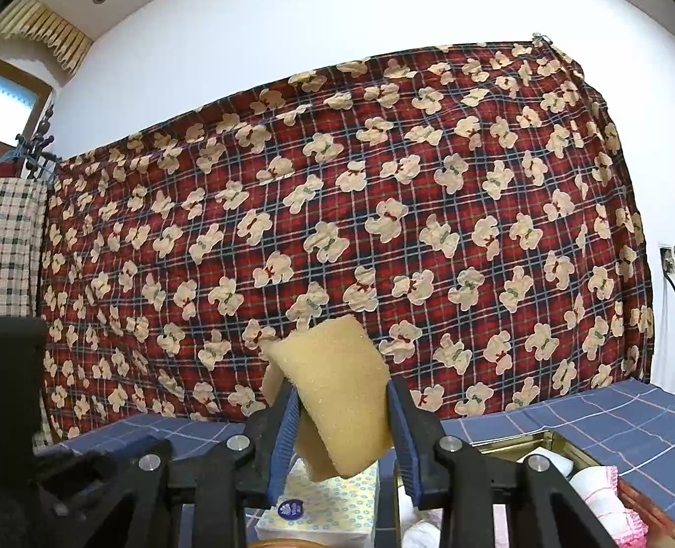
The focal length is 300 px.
point 146,361 z-depth:
55.6 cm
point 426,142 to point 304,496 straight line:
56.5 cm
point 288,204 farther than point 304,496 by:
33.3 cm
lens-to-point 505,410 distance:
46.1 cm
sensor-to-point 426,142 distance:
50.9 cm
Distance (point 505,410, point 288,204):
56.1 cm
point 411,148 z distance from camera:
51.6 cm
